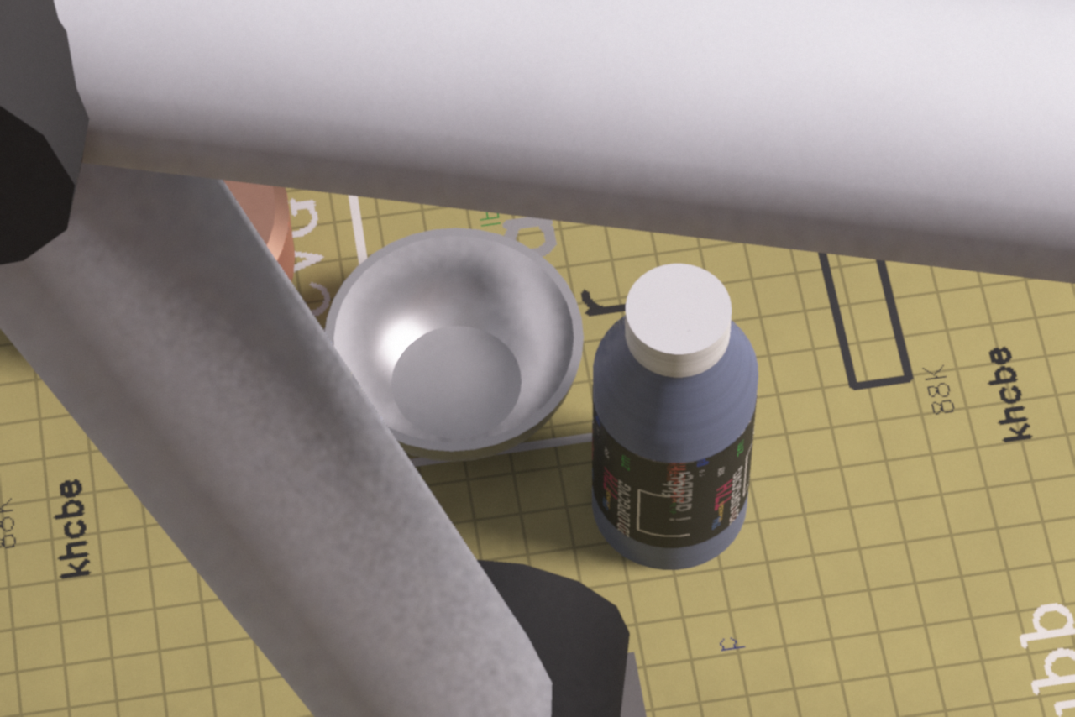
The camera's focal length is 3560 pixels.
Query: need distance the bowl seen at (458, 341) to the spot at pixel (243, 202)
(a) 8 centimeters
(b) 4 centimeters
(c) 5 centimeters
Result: (a) 8 centimeters
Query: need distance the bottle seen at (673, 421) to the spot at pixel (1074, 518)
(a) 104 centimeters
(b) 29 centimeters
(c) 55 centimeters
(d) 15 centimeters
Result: (d) 15 centimeters
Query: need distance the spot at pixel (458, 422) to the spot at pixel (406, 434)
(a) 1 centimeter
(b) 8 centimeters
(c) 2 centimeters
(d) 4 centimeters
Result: (d) 4 centimeters
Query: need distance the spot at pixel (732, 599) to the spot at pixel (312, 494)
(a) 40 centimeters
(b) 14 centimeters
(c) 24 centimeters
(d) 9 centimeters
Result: (a) 40 centimeters
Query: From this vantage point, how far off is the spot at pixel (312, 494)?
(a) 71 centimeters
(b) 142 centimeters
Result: (a) 71 centimeters
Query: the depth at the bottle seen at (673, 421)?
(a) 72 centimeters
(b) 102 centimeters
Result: (b) 102 centimeters
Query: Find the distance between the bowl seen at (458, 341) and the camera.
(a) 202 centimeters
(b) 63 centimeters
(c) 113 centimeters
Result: (c) 113 centimeters
